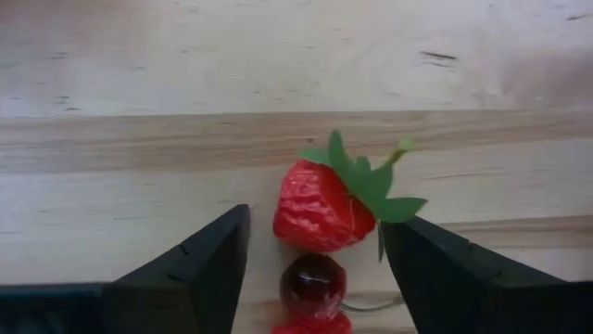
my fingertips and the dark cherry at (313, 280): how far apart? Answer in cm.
About 2.1 cm from the dark cherry at (313, 280).
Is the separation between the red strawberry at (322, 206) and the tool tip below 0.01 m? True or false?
False
